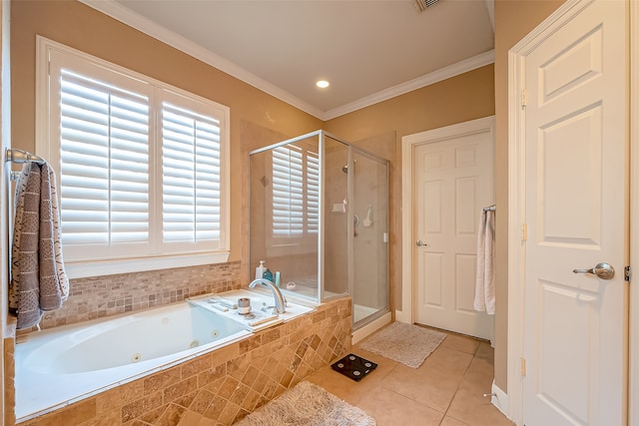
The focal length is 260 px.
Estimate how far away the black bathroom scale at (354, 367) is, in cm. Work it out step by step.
Opposite edges: (330, 367), (377, 365)
True size ≈ 36.2 cm
Size in pixels = √((377 - 330)² + (367 - 365)²) = 47 px
Depth = focal length · true size / size in pixels = 260 · 36.2 / 47 = 200.3 cm
